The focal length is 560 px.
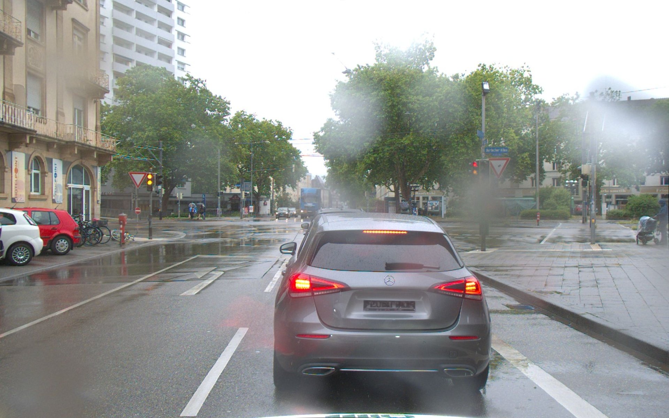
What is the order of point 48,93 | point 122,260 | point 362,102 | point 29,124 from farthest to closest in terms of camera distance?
1. point 362,102
2. point 48,93
3. point 29,124
4. point 122,260

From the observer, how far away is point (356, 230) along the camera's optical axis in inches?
167

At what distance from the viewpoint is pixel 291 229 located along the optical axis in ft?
13.7

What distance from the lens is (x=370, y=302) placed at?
4.20 meters

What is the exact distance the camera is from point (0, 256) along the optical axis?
514 inches

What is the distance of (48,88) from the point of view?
28.9 meters

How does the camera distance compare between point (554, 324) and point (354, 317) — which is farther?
point (554, 324)

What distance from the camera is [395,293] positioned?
13.8 feet

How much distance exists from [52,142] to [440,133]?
1593 inches

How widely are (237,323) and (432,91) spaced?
5702 centimetres

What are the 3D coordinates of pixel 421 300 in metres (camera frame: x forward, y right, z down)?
(4.24, 0.62, 0.68)

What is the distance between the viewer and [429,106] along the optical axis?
58631 mm

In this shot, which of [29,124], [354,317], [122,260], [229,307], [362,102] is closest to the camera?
[354,317]

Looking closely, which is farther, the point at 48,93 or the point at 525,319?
the point at 48,93

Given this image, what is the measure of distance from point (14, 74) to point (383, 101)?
132ft

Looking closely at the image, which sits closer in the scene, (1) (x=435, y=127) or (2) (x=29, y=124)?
(2) (x=29, y=124)

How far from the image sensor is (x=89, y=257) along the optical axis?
1818cm

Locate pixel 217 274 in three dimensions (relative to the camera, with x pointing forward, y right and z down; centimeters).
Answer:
(1292, -282, 150)

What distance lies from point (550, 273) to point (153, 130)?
236 ft

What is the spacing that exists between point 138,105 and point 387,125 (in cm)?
3739

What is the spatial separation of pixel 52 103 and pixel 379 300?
1184 inches

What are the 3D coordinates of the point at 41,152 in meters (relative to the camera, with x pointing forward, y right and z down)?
(28.18, -14.94, -2.53)

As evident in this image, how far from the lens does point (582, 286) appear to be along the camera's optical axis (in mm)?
10163
